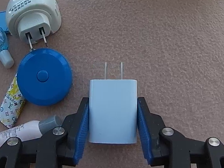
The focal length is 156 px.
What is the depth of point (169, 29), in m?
0.147
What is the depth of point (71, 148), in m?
0.066
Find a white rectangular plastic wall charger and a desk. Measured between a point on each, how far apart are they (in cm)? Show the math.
White rectangular plastic wall charger: pixel (113, 110), depth ≈ 10.4 cm
Desk: pixel (187, 37), depth ≈ 14.3 cm
Gap in the image plane ≈ 9.5 cm
Depth gap = 14.3 - 10.4 = 3.9 cm
Straight-line distance = √(gap in the image plane² + depth gap²) = √(9.5² + 3.9²) = 10.3 cm
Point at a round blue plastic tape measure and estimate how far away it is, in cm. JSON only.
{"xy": [44, 76], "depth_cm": 11.7}
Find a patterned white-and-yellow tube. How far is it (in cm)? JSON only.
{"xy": [11, 106], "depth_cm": 11.7}
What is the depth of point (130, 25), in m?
0.151
